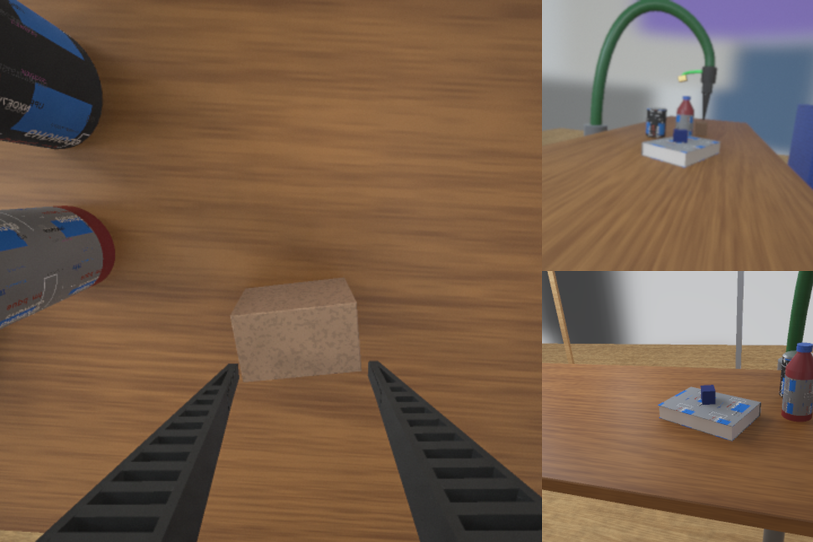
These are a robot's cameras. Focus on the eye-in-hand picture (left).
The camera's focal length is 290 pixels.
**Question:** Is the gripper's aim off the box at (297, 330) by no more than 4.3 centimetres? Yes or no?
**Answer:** yes

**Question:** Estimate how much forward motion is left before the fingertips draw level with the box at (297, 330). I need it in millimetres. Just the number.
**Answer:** 15

